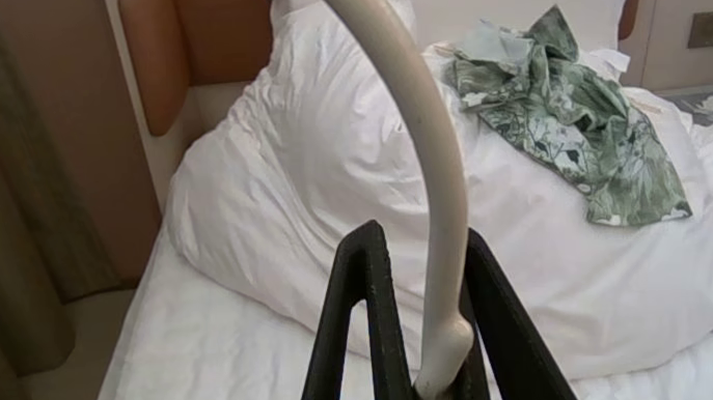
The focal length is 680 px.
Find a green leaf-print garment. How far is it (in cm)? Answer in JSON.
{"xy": [567, 110], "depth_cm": 96.8}
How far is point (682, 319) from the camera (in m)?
1.006
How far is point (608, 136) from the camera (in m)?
0.970
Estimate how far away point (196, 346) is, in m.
1.144
